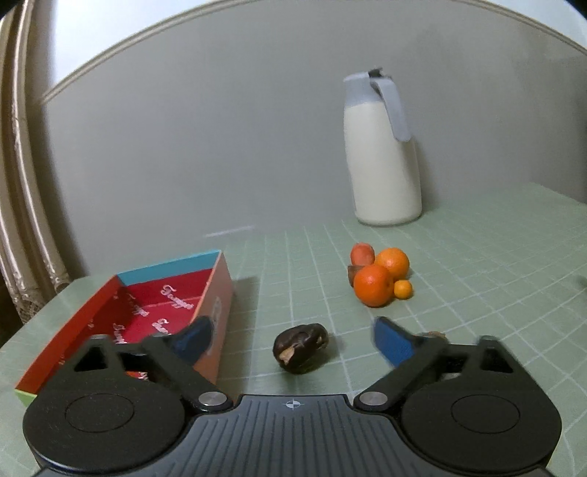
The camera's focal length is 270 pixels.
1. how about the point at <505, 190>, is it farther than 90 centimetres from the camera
no
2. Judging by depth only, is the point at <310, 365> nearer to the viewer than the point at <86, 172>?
yes
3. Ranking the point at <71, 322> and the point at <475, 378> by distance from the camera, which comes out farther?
the point at <71, 322>
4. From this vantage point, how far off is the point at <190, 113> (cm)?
49.0 centimetres
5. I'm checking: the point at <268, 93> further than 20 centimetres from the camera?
yes
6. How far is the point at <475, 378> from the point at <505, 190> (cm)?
66.7 centimetres
